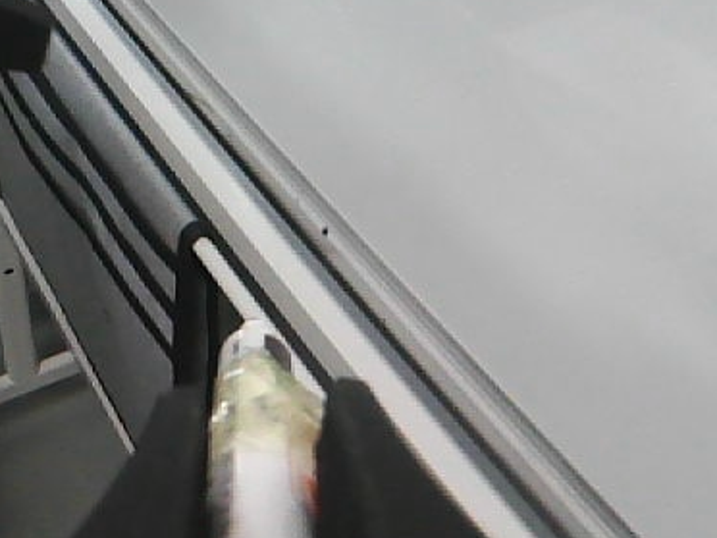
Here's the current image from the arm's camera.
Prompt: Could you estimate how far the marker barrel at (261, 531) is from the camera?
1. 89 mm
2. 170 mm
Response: 1. 89 mm

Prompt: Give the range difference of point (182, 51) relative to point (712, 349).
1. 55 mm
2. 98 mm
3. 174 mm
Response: 3. 174 mm

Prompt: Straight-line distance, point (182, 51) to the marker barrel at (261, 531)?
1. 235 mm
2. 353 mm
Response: 2. 353 mm

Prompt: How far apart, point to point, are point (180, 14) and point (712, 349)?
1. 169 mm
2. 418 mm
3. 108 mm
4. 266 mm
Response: 4. 266 mm

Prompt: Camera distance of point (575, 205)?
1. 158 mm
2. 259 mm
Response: 2. 259 mm

